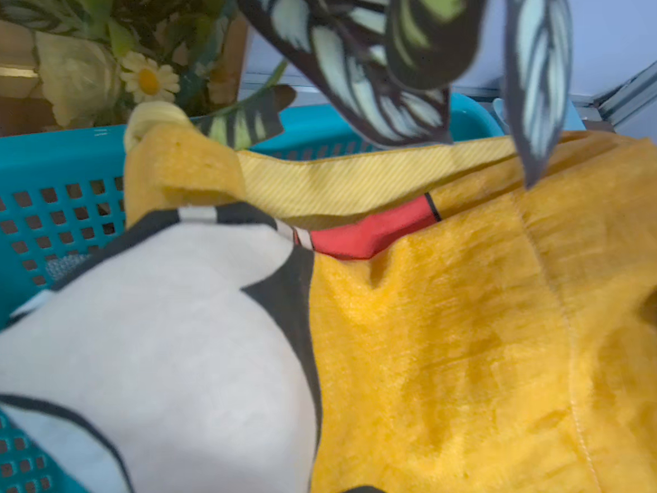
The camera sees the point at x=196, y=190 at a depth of 9.4 centimeters.
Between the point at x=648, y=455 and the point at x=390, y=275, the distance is 11.9 centimeters.
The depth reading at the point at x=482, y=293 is 16.6 centimeters.
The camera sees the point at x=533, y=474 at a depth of 15.2 centimeters.
